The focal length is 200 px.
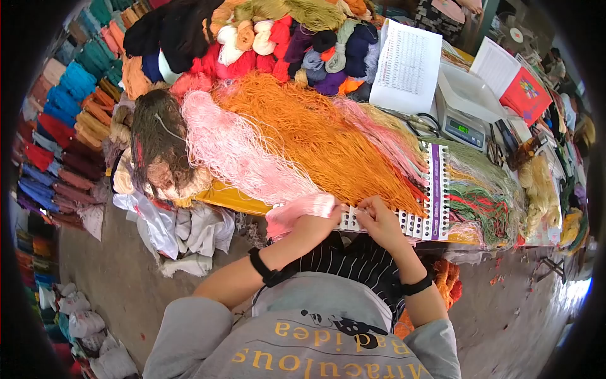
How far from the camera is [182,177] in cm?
45.4

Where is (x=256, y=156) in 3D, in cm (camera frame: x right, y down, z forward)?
(-12.6, -9.2, 48.0)

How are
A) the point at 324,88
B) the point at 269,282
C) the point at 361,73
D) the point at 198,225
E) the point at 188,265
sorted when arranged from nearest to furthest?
1. the point at 269,282
2. the point at 361,73
3. the point at 324,88
4. the point at 198,225
5. the point at 188,265

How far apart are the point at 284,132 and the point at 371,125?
228 millimetres

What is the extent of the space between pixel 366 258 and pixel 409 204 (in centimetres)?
20.4

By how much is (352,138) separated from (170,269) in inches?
46.65

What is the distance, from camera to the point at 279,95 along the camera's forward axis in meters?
0.468

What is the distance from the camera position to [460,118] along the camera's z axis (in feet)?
1.500

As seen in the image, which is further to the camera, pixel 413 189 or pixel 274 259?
pixel 413 189

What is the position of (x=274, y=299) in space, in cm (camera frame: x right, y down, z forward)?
(-6.8, 23.6, 37.7)

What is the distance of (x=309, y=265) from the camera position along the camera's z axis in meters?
0.467

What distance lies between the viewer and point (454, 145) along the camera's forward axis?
17.50 inches

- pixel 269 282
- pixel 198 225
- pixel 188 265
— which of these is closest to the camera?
pixel 269 282

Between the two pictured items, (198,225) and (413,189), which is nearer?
(413,189)

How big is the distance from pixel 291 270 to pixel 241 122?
1.249 ft

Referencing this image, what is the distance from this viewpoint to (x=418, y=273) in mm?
303

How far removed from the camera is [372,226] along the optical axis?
14.15 inches

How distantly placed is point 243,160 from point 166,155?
22.0cm

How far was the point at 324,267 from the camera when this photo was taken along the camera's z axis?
1.519ft

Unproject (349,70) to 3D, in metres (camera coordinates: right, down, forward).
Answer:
(0.119, -0.329, 0.440)

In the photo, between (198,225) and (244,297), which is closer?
(244,297)

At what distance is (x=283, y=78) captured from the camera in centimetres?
46.6

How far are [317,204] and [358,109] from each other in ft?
1.043
